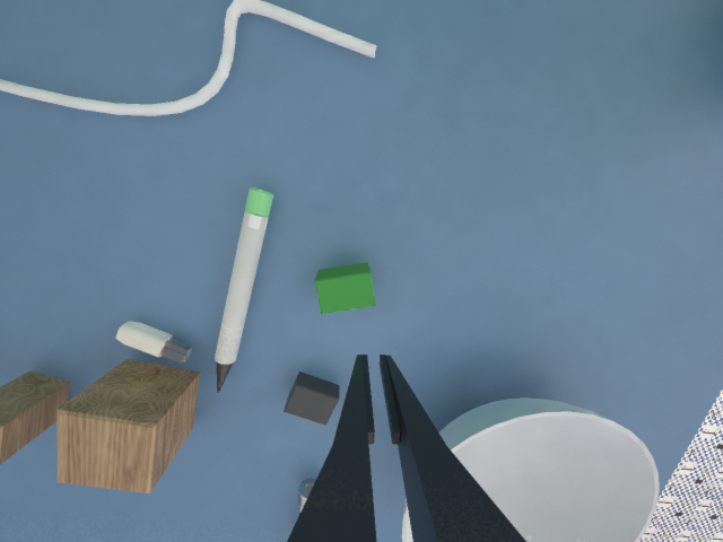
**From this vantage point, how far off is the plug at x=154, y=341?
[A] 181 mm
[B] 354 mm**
[A] 181 mm

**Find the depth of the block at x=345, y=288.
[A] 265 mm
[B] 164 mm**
[B] 164 mm

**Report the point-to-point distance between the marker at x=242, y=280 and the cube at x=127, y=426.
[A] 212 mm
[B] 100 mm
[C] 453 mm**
[B] 100 mm

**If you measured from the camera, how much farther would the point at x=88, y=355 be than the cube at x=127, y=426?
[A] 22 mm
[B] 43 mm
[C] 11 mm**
[B] 43 mm

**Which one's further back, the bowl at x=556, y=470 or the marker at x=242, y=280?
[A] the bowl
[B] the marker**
[A] the bowl

